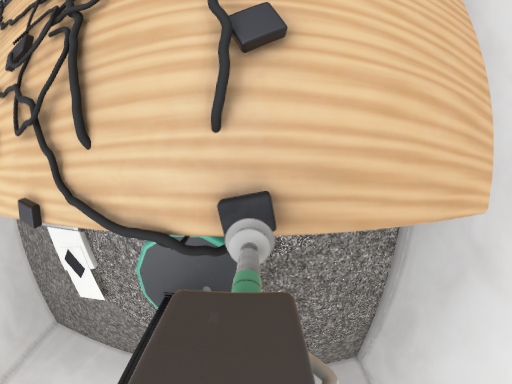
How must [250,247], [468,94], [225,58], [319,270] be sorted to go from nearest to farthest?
1. [250,247]
2. [225,58]
3. [468,94]
4. [319,270]

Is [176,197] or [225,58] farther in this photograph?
[176,197]

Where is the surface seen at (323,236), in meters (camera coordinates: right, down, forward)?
(0.349, 0.230, 1.023)

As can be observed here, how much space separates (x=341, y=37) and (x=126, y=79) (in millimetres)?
288

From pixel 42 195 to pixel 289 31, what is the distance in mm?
482

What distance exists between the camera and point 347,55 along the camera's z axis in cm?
20.9

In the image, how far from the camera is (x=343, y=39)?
204 millimetres

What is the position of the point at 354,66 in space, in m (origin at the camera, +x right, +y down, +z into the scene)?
(0.126, -0.160, 0.212)

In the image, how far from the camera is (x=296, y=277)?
3.504 feet

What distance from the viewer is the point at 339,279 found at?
42.46 inches

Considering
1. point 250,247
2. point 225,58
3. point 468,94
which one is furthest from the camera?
point 468,94

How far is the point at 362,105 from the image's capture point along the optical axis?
0.728 ft

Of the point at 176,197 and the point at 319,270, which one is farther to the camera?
the point at 319,270

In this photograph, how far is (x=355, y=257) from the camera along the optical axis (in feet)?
3.453

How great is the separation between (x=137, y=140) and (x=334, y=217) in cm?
26.7

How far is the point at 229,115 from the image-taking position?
22.4cm

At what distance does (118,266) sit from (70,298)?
90.0 cm

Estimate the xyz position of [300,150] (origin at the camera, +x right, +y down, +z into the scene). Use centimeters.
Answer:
(5.1, -4.8, 23.3)

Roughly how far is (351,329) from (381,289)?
384 millimetres

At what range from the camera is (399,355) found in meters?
0.783

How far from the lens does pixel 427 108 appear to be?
0.220 metres

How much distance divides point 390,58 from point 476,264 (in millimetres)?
875
